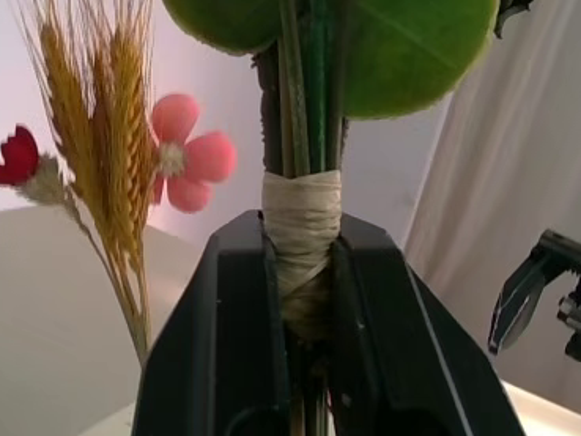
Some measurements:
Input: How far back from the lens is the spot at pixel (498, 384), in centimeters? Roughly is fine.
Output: approximately 7cm
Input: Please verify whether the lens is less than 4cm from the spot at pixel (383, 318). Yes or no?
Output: no
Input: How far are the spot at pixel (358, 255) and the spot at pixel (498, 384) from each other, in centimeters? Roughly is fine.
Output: approximately 2cm
